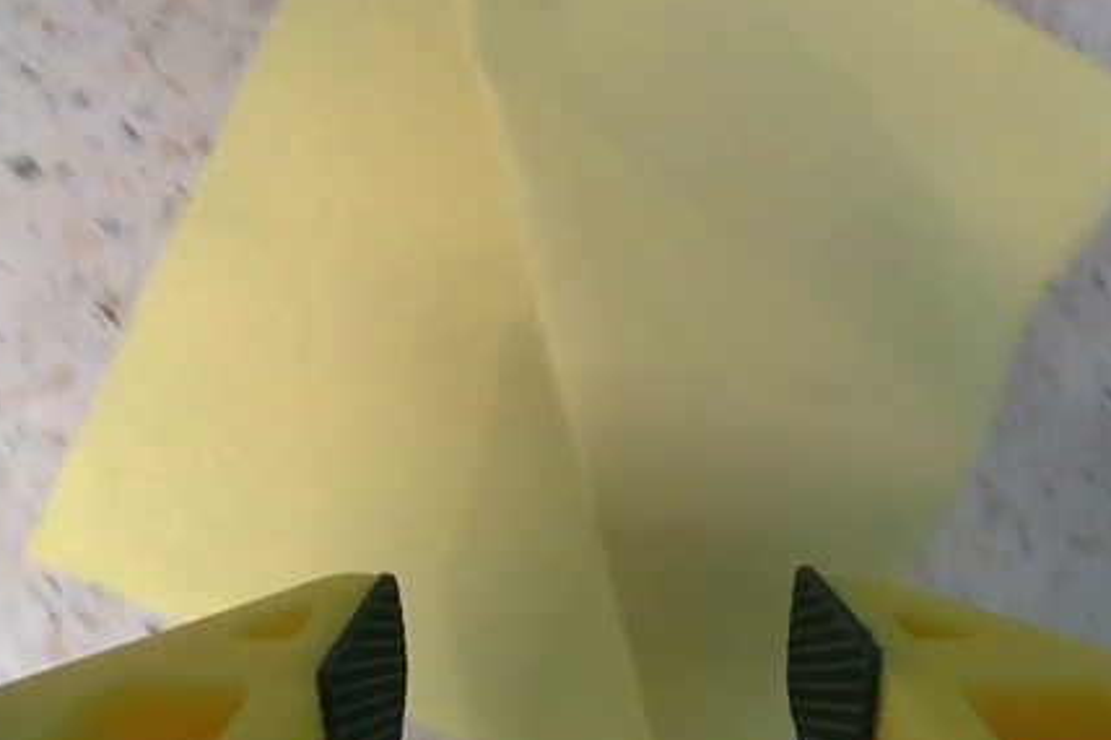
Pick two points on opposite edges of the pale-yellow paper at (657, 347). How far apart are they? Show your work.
Real span ≈ 11.5 cm
Edges: (237, 108), (943, 510)
Apparent span = sqrt((943 - 237)^2 + (510 - 108)^2) = 812 px
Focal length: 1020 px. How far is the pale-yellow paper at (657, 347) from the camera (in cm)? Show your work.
Distance = focal length * real span / apparent span = 1020 * 11.5 / 812 = 14.4 cm
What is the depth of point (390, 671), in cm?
8.8
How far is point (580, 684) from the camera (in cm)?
13.5
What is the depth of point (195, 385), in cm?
14.0
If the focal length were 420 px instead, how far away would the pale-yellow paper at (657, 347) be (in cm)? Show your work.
Distance = focal length * real span / apparent span = 420 * 11.5 / 812 = 5.9 cm
